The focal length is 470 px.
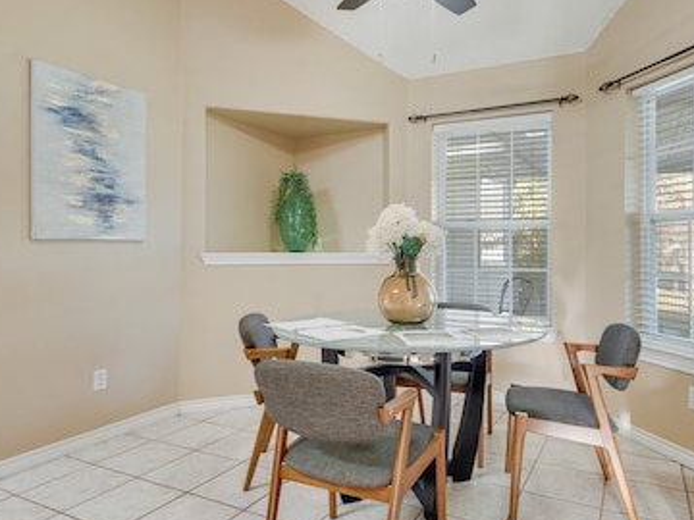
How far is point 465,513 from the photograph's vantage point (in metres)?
1.99

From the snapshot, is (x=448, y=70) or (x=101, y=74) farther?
(x=448, y=70)

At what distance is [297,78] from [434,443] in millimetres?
2782

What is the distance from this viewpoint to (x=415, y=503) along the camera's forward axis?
211 centimetres

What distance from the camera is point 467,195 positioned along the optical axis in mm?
3596

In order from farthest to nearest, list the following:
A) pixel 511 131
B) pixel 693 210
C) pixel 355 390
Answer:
pixel 511 131
pixel 693 210
pixel 355 390

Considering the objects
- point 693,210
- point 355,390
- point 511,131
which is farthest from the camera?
point 511,131

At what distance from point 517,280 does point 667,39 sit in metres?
1.78

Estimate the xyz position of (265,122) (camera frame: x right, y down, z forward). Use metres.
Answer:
(-0.60, -1.08, 3.76)

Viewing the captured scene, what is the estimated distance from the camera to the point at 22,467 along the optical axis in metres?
2.61

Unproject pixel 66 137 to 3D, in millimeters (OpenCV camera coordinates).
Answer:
(-1471, -661, 2726)

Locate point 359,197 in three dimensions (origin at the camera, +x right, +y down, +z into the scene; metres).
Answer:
(0.14, -0.53, 3.93)

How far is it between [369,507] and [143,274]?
1997mm

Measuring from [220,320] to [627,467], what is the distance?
105 inches

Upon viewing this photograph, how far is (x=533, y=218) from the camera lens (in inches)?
131

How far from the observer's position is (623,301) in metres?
2.70

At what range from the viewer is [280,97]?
136 inches

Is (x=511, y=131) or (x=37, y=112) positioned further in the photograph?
(x=511, y=131)

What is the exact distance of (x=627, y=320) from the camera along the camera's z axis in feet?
8.83

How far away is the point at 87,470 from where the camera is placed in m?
2.60

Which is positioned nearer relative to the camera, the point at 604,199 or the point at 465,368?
the point at 465,368

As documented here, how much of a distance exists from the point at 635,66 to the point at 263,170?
2.83 meters

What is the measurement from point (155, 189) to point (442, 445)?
7.93ft
